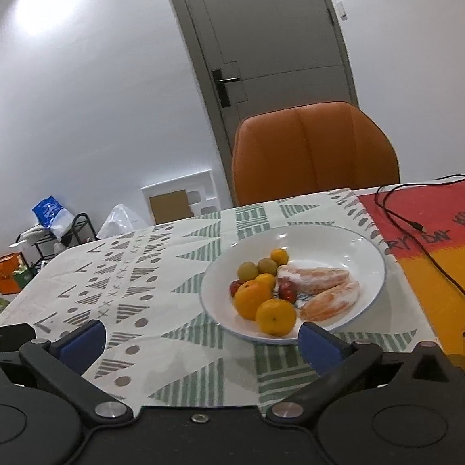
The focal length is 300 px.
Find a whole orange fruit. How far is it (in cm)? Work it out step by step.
Location: (252, 293)
Opposite edges: (238, 313), (262, 283)
Apparent size = √((262 - 238)² + (313 - 283)²) = 38 px
True size ≈ 4.0 cm
Depth = focal length × true size / apparent size = 300 × 4.0 / 38 = 31.6 cm
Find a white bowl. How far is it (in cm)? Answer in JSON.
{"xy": [311, 245], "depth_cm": 37.1}
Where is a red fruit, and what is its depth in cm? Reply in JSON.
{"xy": [286, 287], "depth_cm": 31.0}
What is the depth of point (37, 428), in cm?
4.5
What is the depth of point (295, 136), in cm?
76.8
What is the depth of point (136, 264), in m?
0.502
